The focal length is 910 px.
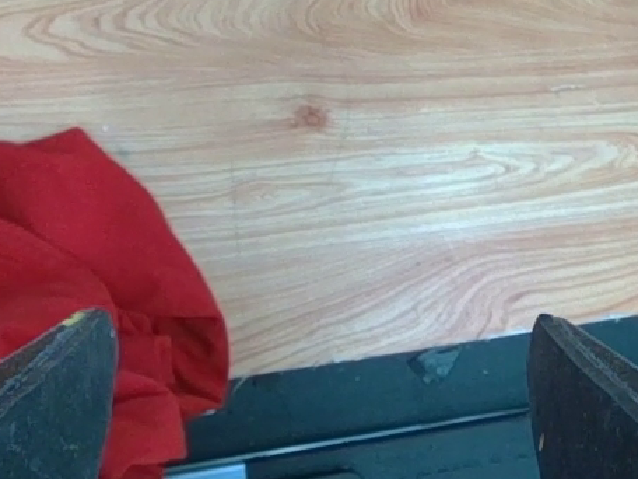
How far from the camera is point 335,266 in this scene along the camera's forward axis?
0.428 metres

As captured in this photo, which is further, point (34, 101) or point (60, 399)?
point (34, 101)

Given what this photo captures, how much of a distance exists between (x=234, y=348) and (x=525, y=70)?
0.652ft

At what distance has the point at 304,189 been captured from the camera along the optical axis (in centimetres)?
42.8

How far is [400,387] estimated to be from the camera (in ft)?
1.435

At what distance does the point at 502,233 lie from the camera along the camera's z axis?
0.445 meters

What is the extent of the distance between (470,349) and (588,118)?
13.1 cm

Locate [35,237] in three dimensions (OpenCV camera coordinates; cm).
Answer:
(-11.7, -0.1, 37.6)

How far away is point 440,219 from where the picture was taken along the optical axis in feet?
1.442

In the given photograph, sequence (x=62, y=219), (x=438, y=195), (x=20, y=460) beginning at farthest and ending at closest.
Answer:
(x=438, y=195) → (x=62, y=219) → (x=20, y=460)

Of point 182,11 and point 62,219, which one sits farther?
point 182,11

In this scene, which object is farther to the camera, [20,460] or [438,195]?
[438,195]

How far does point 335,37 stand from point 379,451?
0.647 ft

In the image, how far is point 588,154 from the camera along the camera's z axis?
456mm

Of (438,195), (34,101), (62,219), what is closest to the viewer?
(62,219)

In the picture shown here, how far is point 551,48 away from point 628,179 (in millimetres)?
77

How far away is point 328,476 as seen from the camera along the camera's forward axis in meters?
0.413

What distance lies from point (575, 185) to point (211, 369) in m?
0.202

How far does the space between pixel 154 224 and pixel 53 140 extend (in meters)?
0.057

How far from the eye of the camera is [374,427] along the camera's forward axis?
0.434 m

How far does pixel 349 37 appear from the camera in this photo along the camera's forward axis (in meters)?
0.438

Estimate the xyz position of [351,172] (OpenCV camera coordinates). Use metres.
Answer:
(0.016, -0.032, 0.433)

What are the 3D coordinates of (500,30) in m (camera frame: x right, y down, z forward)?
(0.091, -0.105, 0.453)
